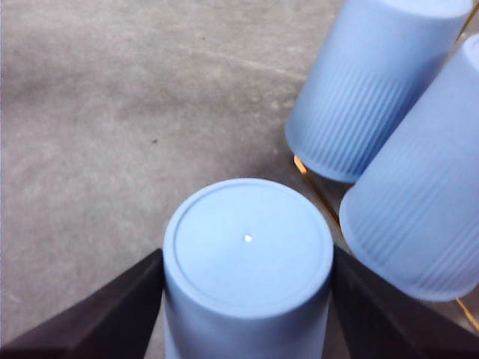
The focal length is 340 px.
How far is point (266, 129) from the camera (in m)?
0.31
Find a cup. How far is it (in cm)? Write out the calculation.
Pixel: (248, 243)
Edge pixels: (165, 268), (330, 268)
Size in pixels = 330 - 165 = 165 px
Real size ≈ 4.8 cm
Depth = focal length × real size / size in pixels = 340 × 4.8 / 165 = 9.9 cm
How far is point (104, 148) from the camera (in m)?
0.28
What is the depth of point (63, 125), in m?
0.30
